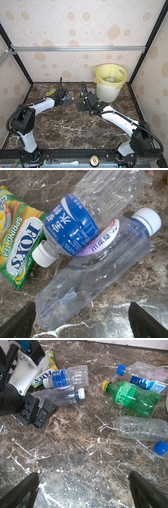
**Say the depth of the spot at pixel (96, 209). Give it in cm. Round it.**
10 centimeters

**Which has the larger depth value, the spot at pixel (85, 261) or the spot at pixel (145, 199)?**
the spot at pixel (145, 199)

**What depth would a depth sensor at the camera report for the spot at pixel (121, 258) in cm? Round it.**
10 centimeters

**Estimate the distance from the camera to the spot at pixel (62, 232). Give it in cm. Round it.**
10 centimeters

